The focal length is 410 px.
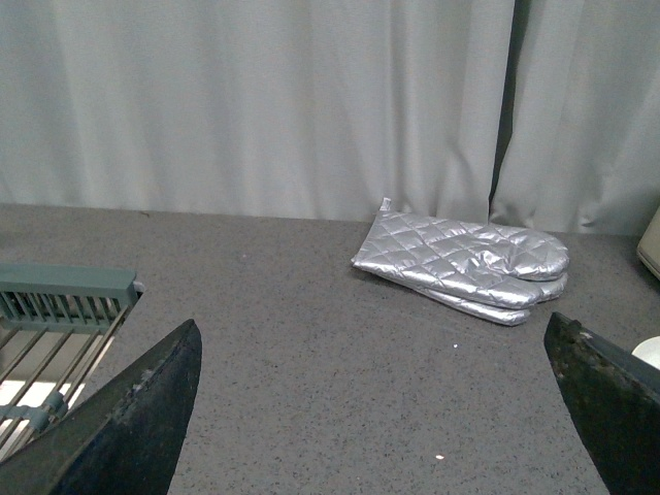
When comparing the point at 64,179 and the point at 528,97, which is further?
the point at 64,179

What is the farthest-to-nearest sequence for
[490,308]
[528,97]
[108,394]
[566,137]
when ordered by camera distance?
[566,137] > [528,97] > [490,308] > [108,394]

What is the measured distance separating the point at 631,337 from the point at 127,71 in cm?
71.0

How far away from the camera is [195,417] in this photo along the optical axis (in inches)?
14.32

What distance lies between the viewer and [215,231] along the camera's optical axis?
24.34 inches

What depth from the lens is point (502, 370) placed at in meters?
0.421

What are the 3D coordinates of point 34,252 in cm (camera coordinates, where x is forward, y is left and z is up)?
(56.9, 41.2, 0.3)

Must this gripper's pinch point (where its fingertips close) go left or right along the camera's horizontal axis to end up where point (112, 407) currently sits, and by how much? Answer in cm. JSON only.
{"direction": "left", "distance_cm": 4.7}

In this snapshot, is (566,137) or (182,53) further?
(566,137)

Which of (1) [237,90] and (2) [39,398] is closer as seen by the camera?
(2) [39,398]

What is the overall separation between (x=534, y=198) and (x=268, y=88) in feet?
1.392

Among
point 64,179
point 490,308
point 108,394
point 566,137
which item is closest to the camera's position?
point 108,394

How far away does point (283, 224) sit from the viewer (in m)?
0.642

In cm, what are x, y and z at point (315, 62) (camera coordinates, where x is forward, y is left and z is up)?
(53.2, 1.9, 24.9)

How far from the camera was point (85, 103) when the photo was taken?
572mm

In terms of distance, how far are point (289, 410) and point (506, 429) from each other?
195 mm

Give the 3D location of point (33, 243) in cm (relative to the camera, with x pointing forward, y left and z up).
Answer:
(58.3, 42.3, 1.5)

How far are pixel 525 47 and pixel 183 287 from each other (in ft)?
1.699

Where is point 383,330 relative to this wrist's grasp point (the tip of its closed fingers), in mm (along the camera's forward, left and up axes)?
(359, -49, -67)

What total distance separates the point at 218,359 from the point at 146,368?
360 mm

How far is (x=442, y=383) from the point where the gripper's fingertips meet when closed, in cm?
33.7

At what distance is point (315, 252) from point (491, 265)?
23.4cm

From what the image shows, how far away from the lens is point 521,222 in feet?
2.101

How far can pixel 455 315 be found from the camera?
48.8 cm

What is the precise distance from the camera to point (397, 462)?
0.335 meters

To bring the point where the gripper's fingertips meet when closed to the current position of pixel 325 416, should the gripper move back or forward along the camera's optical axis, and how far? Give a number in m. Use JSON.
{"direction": "forward", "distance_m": 0.267}

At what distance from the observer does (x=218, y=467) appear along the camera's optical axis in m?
0.328
